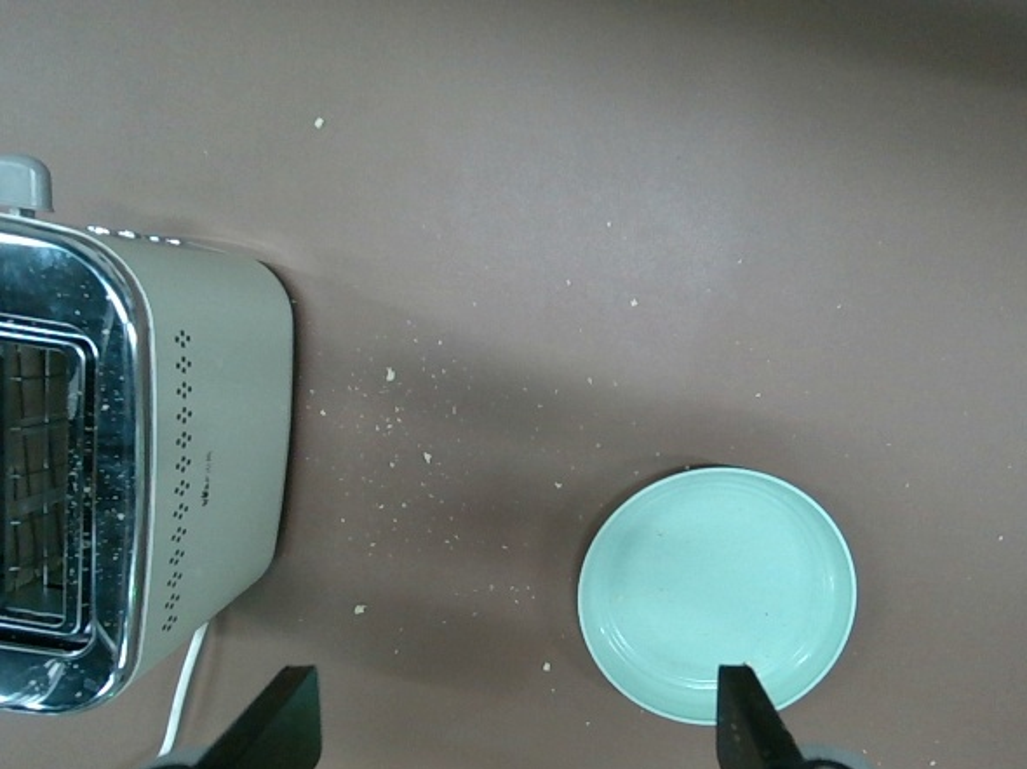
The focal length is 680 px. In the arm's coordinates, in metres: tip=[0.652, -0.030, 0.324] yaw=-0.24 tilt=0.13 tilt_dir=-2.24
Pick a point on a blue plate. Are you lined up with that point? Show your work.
Blue plate: pixel (718, 566)
Going straight down, the gripper lands at: (573, 416)
Gap right in the picture ≈ 0.107 m
Gap up in the picture ≈ -0.112 m
Picture right, in the arm's axes = (cos(yaw), sin(yaw)) = (cos(-0.24), sin(-0.24)) = (0.971, -0.238)
Picture up, in the arm's axes = (-sin(yaw), cos(yaw)) = (0.238, 0.971)
Move = gap right × picture right + gap up × picture up = 0.107 × (0.971, -0.238) + (-0.112) × (0.238, 0.971) = (0.077, -0.134) m
New position = tip + move = (0.652, -0.030) + (0.077, -0.134) = (0.729, -0.164) m
Distance to move = √(0.077² + (-0.134)²) = 0.155 m
Lined up (within 0.02 m)? 0.155 ≥ 0.02, so no
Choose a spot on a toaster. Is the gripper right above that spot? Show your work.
Toaster: pixel (148, 343)
Going straight down, the gripper lands at: (573, 416)
Gap right in the picture ≈ -0.191 m
Gap up in the picture ≈ 0.072 m
Picture right, in the arm's axes = (cos(yaw), sin(yaw)) = (cos(-0.24), sin(-0.24)) = (0.971, -0.238)
Picture up, in the arm's axes = (-sin(yaw), cos(yaw)) = (0.238, 0.971)
Move = gap right × picture right + gap up × picture up = -0.191 × (0.971, -0.238) + 0.072 × (0.238, 0.971) = (-0.168, 0.115) m
New position = tip + move = (0.652, -0.030) + (-0.168, 0.115) = (0.484, 0.085) m
Distance to move = √((-0.168)² + 0.115²) = 0.204 m
Lined up (within 0.02 m)? 0.204 ≥ 0.02, so no
